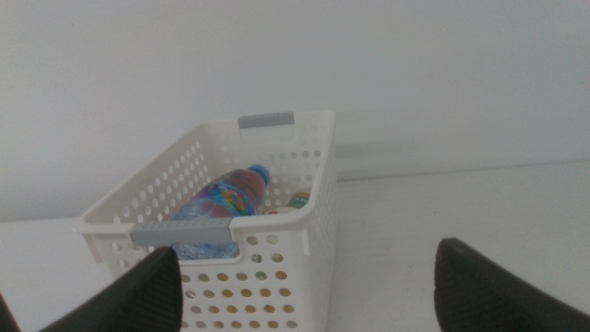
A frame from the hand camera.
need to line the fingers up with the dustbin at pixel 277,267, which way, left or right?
left
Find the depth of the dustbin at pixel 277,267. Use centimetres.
29.0
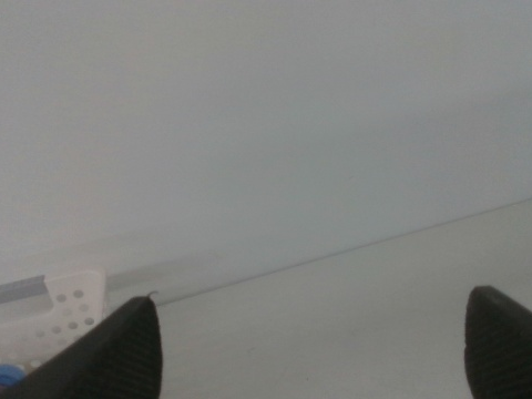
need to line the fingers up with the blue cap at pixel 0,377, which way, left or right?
left
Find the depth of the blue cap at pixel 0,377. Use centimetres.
44.9
